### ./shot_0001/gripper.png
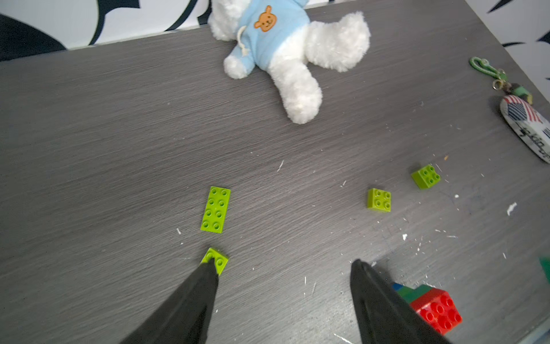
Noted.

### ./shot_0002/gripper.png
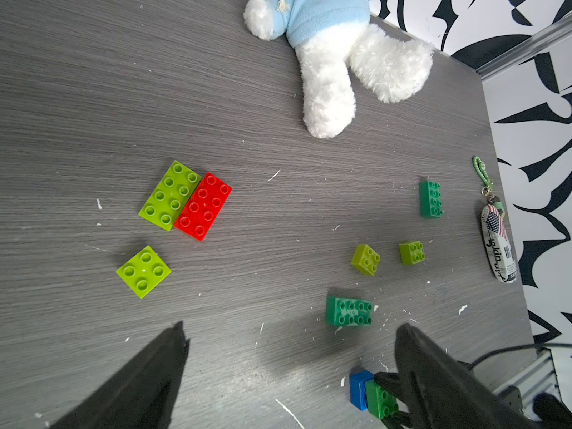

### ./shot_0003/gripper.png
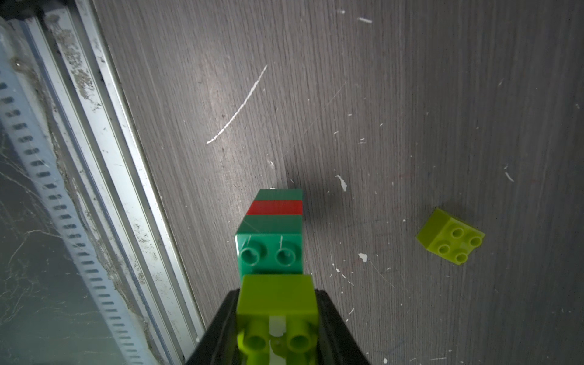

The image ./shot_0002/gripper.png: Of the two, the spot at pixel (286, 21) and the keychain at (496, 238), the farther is the keychain at (496, 238).
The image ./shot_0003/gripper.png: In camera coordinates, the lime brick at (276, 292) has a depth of 7.9 centimeters.
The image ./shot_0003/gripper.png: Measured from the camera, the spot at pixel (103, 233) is 22.2 centimeters away.
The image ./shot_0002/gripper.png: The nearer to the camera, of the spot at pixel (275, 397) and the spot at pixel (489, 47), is the spot at pixel (275, 397).
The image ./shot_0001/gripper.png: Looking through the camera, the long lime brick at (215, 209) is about 29.8 centimeters away.
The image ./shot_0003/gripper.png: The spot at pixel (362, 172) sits 17.5 centimeters from the camera.
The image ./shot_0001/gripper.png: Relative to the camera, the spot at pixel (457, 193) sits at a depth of 36.3 centimeters.
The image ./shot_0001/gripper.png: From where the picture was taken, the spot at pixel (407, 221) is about 33.5 centimeters away.
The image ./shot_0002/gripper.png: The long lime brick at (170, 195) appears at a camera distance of 24.3 centimeters.
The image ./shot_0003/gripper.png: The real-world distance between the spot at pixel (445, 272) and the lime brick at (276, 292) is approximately 20.0 centimeters.
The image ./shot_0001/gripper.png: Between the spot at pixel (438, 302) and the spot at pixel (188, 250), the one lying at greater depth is the spot at pixel (188, 250).
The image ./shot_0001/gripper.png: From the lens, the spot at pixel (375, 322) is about 7.0 centimeters away.
